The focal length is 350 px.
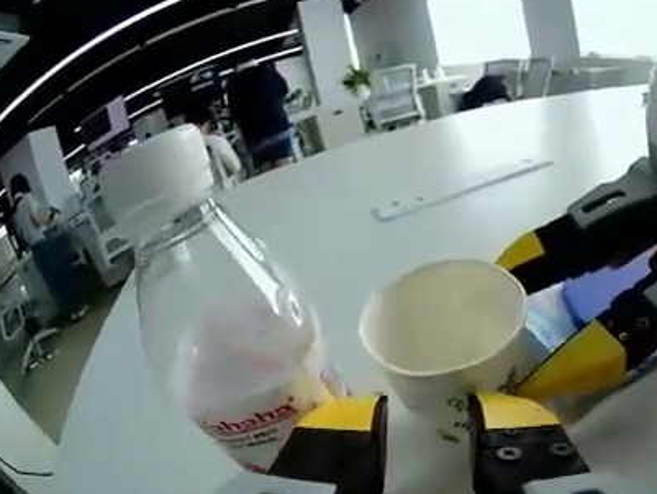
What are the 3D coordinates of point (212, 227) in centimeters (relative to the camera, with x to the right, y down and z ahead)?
(-3.2, -0.5, 9.1)

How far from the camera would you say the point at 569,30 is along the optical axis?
6.167 ft

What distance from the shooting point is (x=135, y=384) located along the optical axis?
0.967 feet

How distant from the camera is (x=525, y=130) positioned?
0.642 m

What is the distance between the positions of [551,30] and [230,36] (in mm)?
4952

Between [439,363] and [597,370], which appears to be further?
[439,363]

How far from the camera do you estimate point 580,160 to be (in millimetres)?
419

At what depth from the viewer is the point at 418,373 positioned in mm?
113

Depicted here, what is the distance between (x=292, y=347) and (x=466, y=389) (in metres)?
0.068

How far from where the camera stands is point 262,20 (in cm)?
498.0

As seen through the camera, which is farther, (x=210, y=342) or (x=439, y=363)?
(x=439, y=363)

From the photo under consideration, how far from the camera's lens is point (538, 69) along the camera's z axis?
1629 mm

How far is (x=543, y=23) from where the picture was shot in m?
2.107

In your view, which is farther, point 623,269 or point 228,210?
point 228,210

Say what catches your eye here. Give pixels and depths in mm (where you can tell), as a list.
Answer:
- clear plastic bottle [223, 337]
- office table [402, 230]: 392 mm

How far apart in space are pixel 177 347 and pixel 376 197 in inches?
17.71

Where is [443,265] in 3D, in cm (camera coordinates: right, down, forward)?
(5.6, 0.9, 16.3)

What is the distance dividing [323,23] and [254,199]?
539.8 cm
